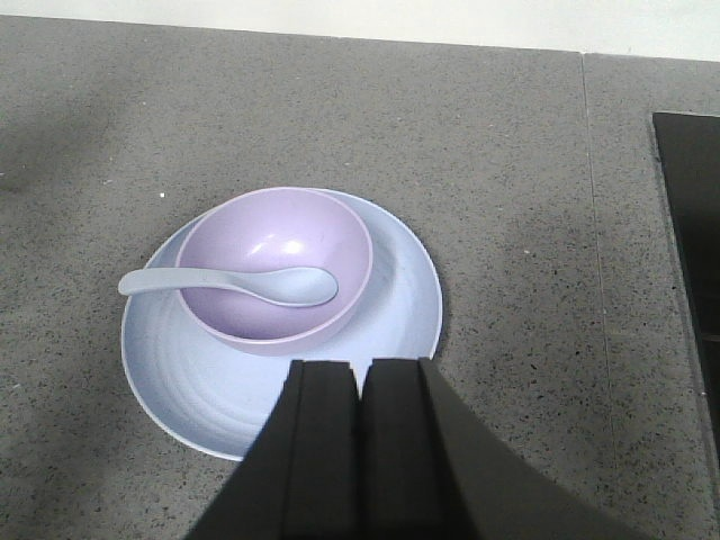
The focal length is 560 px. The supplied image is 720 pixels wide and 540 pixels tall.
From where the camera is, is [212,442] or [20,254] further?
[20,254]

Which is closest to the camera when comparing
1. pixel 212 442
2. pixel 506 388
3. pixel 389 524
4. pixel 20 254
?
pixel 389 524

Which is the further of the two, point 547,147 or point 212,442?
point 547,147

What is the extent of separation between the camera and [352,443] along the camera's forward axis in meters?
0.086

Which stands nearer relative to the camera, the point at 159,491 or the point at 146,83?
the point at 159,491

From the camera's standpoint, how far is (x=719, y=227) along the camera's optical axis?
1.467ft

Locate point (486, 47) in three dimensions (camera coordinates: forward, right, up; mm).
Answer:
(629, 143, 230)

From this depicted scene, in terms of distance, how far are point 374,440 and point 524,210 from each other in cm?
41.4

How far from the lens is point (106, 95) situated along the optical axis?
0.610m

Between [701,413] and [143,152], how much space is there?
508 mm

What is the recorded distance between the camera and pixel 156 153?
54.4cm

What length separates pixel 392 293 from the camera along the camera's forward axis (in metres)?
0.413

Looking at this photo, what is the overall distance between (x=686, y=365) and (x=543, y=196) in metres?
0.173

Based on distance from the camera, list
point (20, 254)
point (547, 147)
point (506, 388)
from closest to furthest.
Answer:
1. point (506, 388)
2. point (20, 254)
3. point (547, 147)

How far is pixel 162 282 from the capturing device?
0.354 meters

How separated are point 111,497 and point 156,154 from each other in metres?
0.320

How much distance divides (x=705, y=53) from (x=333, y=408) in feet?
2.165

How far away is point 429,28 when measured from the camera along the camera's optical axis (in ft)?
2.069

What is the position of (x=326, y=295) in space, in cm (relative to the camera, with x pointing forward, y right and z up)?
(41.5, -2.4, -3.2)

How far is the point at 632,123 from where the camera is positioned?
1.764 ft

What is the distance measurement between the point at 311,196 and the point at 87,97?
34.8cm

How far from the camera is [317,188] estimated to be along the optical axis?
19.81 inches

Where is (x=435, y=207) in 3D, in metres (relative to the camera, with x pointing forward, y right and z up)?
(0.480, 0.066, 0.038)
